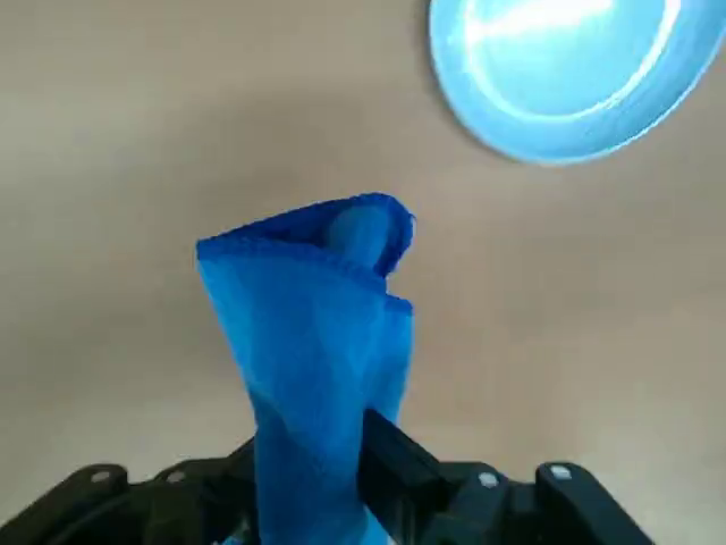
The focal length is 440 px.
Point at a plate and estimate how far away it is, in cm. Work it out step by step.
Pixel: (556, 82)
Edge pixels: (440, 81), (697, 81)
Size in pixels = 697 - 440 = 257 px
Real size: about 18.0 cm
Distance from the camera = focal length * real size / size in pixels = 440 * 18.0 / 257 = 30.8 cm
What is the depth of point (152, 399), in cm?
45.8
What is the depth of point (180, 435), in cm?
47.8
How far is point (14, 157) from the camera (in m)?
0.36
